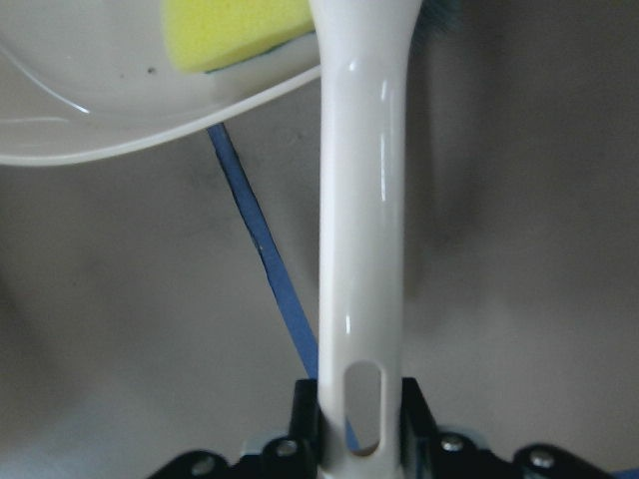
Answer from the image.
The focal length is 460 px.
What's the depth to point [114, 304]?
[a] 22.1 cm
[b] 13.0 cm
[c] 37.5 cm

[a] 22.1 cm

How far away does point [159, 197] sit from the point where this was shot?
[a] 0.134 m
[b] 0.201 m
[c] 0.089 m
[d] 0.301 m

[b] 0.201 m

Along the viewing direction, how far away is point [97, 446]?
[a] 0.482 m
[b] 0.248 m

[b] 0.248 m

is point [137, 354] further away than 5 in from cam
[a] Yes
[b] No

[a] Yes

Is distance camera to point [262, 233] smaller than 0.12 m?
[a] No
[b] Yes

[a] No

